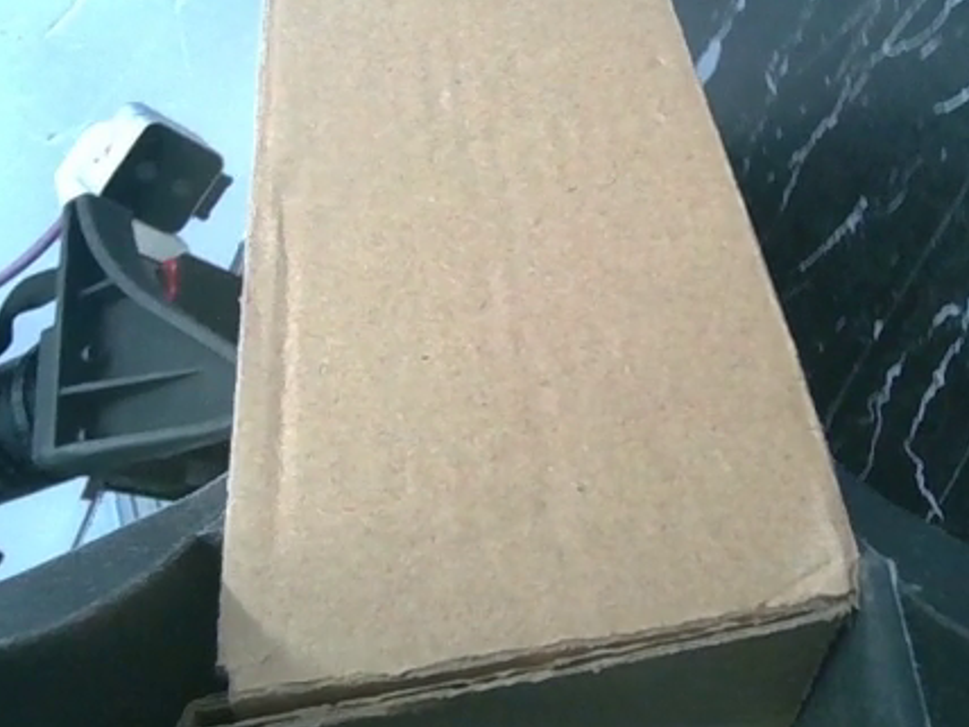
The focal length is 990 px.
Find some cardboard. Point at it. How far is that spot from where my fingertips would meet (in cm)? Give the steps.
Where the fingertips would meet: at (547, 446), depth ≈ 14.9 cm
Cardboard: at (539, 556), depth ≈ 9.0 cm
Ahead = object depth − fingertip depth = 9.0 − 14.9 = -5.9 cm
Right of the fingertips ≈ 0.2 cm
Down from the fingertips ≈ 0.3 cm
Total distance = √(ahead² + right² + down²) = √((-5.9)² + 0.2² + 0.3²) = 5.9 cm
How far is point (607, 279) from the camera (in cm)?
11.1
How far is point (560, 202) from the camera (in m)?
0.12
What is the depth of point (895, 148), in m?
0.28
